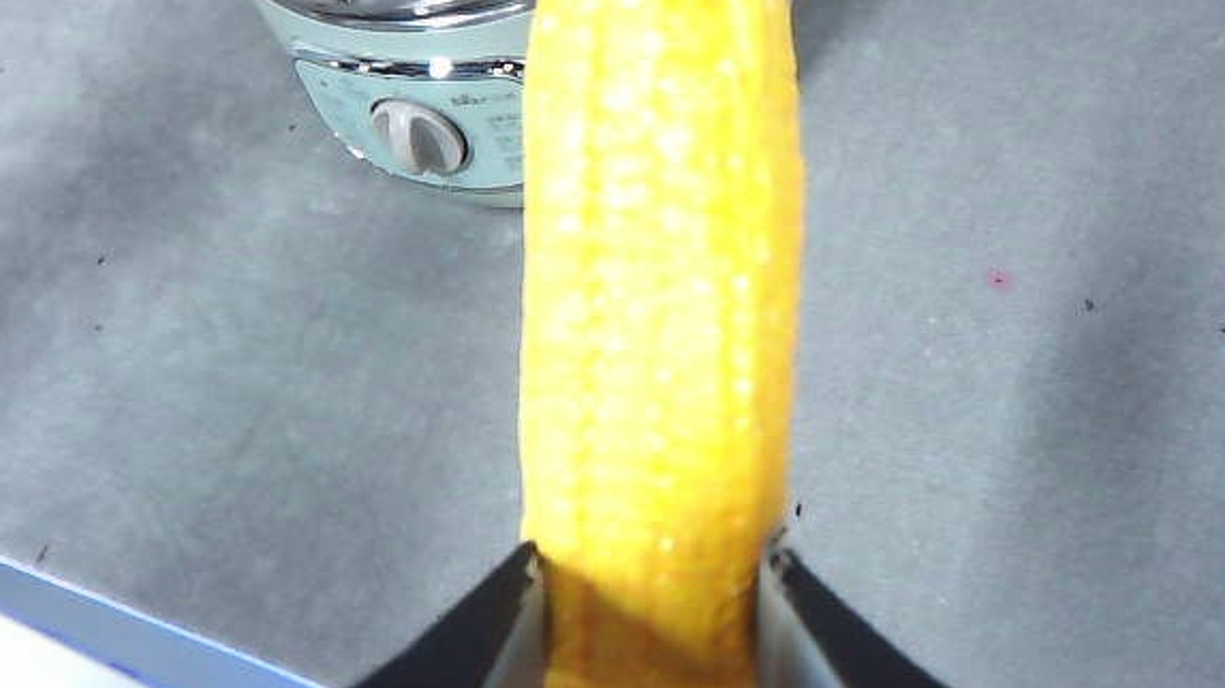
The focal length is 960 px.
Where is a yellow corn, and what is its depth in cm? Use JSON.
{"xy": [657, 300], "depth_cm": 11.6}
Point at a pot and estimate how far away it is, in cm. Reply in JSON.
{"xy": [456, 110], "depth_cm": 37.4}
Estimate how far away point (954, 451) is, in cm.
38.7
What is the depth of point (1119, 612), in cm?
35.3
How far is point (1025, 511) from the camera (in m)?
0.37
